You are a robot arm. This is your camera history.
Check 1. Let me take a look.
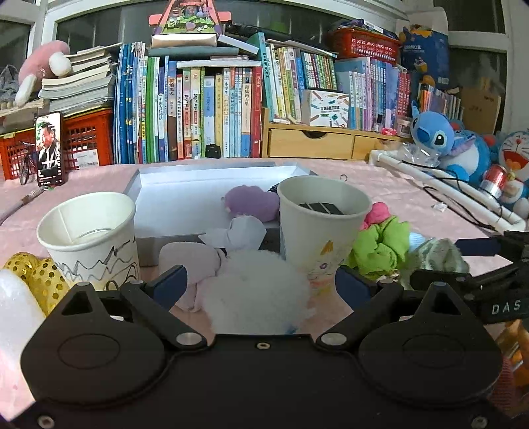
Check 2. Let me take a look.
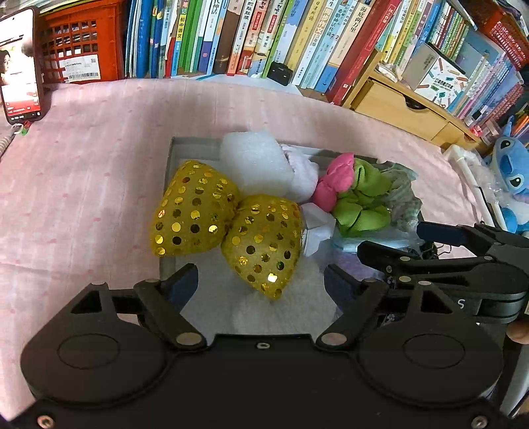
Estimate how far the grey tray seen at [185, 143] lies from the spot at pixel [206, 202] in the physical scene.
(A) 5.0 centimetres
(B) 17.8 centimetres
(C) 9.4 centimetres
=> (C)
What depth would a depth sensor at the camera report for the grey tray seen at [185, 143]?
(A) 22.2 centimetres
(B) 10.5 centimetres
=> (A)
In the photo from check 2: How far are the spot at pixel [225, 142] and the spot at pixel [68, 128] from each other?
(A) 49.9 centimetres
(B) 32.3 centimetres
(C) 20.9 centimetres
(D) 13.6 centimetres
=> (C)
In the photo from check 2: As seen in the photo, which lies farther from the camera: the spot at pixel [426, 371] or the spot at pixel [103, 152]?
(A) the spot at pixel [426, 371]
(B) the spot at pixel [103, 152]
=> (B)
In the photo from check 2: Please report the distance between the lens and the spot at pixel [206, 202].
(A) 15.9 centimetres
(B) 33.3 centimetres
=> (A)
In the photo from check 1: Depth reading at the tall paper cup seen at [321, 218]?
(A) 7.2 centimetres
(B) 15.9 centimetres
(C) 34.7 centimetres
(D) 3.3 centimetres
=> (B)
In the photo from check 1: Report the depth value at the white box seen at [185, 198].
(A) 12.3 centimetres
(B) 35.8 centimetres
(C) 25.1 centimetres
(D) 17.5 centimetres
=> (B)
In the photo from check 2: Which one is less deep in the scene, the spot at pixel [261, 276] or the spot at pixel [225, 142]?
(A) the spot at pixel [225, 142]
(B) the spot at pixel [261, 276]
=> (B)
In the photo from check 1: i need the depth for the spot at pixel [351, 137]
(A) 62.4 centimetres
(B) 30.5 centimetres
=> (A)
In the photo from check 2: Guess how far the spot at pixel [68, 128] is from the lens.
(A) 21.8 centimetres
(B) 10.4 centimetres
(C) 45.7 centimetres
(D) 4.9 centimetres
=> (A)
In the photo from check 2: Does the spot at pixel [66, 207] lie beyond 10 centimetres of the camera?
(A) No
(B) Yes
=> (B)
